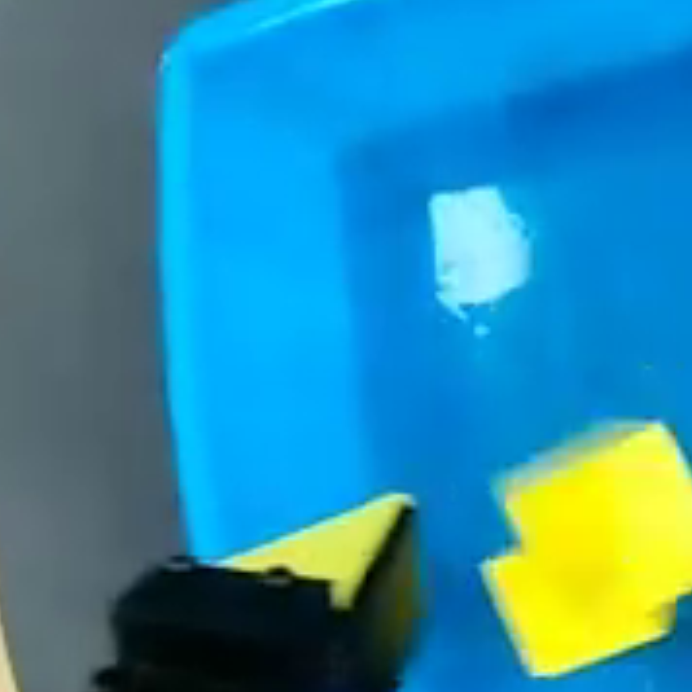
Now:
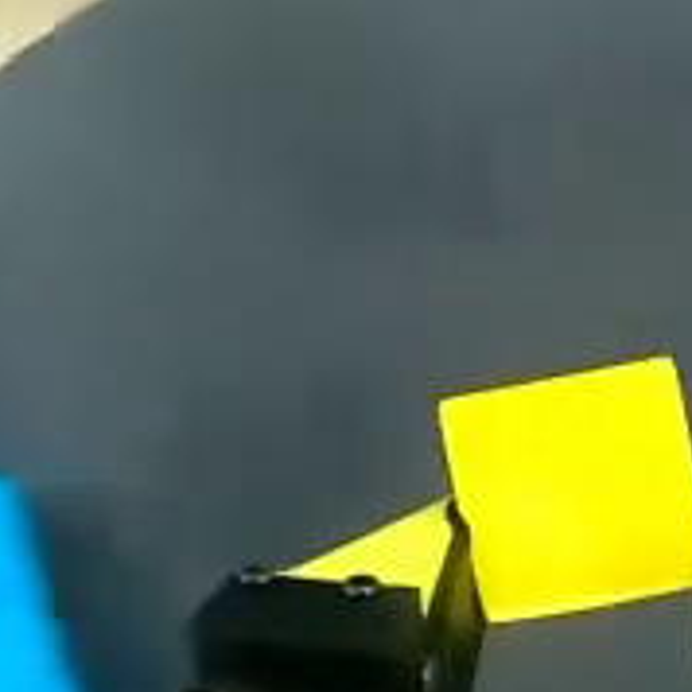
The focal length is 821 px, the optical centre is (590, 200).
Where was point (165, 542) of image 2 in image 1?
out of view
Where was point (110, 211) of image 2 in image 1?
out of view
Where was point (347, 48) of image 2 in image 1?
out of view
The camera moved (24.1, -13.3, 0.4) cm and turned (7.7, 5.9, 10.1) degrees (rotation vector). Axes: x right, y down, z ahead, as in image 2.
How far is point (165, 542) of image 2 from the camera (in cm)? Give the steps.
In image 1: out of view, so can't triangulate
Depth ≈ 20.8 cm
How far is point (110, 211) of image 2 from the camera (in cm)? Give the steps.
In image 1: out of view, so can't triangulate
Depth ≈ 24.9 cm
